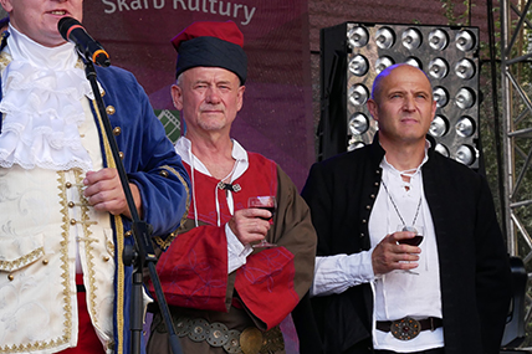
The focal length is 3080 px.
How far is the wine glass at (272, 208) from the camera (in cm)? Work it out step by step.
Opposite edges: (261, 195), (266, 248)
Physical size ≈ 14.0 cm
Size in pixels = sqrt((266 - 261)^2 + (248 - 195)^2) = 53 px
Distance = focal length * physical size / size in pixels = 3080 * 14.0 / 53 = 813.6 cm
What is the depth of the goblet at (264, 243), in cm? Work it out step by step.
Opposite edges: (261, 195), (266, 248)
Physical size ≈ 14.2 cm
Size in pixels = sqrt((266 - 261)^2 + (248 - 195)^2) = 53 px
Distance = focal length * physical size / size in pixels = 3080 * 14.2 / 53 = 825.2 cm
